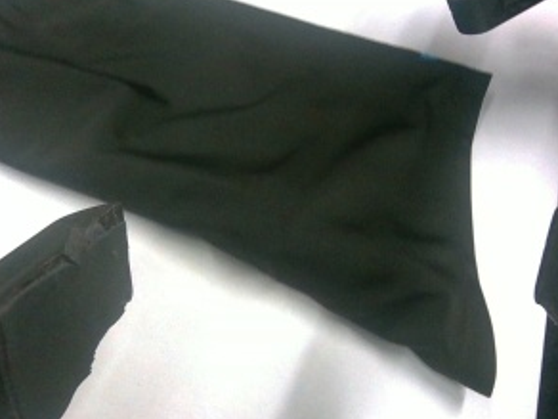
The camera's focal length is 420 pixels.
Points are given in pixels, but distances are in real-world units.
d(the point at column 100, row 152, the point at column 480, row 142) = 22.1 centimetres
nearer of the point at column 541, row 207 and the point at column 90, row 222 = the point at column 90, row 222
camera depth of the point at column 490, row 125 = 26.2 centimetres
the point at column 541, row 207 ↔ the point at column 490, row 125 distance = 6.4 centimetres
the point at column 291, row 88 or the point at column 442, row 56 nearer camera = the point at column 291, row 88
